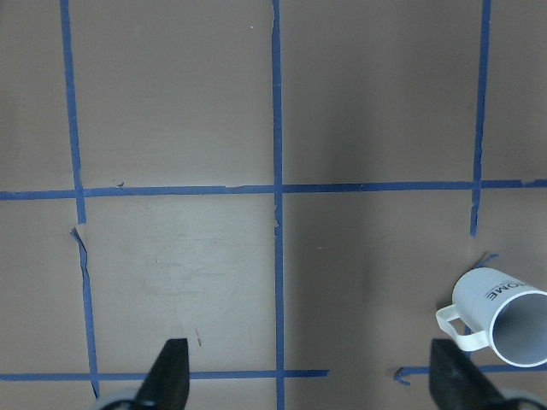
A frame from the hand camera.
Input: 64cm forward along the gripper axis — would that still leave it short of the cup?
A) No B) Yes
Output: A
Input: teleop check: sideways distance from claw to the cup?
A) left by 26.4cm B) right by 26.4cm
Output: B
